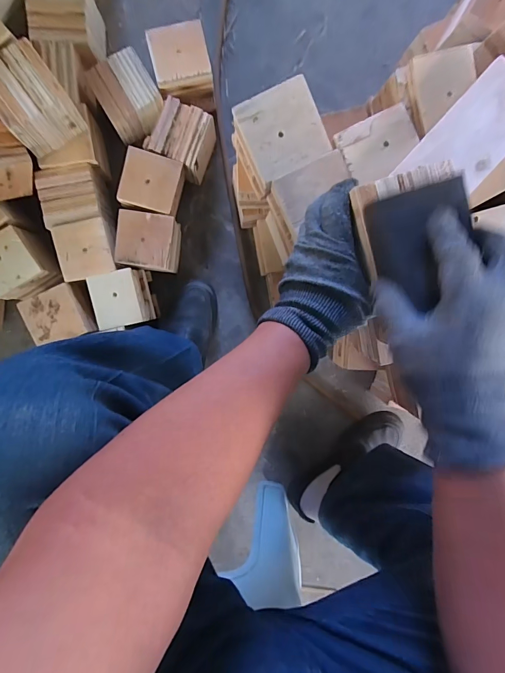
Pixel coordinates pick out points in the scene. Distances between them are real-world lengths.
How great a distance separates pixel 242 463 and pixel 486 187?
451 mm

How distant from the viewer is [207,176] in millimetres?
675

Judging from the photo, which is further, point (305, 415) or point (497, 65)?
point (305, 415)

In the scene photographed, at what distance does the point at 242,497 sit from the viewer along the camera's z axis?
751mm

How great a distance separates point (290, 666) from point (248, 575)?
24.2 cm

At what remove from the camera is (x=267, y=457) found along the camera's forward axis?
28.67 inches

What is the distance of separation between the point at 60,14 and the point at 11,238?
361 millimetres

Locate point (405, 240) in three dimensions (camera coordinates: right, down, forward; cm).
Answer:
(12.5, -7.8, 28.8)

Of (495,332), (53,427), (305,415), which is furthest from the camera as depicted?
(305,415)

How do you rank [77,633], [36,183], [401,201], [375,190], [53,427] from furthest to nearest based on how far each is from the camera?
[36,183]
[375,190]
[401,201]
[53,427]
[77,633]

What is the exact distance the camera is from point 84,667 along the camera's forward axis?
0.14m

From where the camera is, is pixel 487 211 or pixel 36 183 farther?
pixel 36 183

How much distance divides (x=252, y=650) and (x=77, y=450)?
0.25 metres

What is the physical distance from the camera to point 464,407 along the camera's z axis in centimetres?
24.9

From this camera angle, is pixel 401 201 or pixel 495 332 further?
pixel 401 201

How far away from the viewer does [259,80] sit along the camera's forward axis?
67.5 cm

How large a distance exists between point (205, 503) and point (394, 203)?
263 millimetres

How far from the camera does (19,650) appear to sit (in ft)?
0.43

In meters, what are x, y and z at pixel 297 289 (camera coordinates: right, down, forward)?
(0.045, -0.047, 0.355)

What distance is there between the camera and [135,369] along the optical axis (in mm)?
430

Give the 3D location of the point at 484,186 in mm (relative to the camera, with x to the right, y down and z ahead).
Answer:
(290, -187, 440)

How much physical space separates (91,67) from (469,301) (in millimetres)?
705

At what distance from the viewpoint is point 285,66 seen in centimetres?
67.5
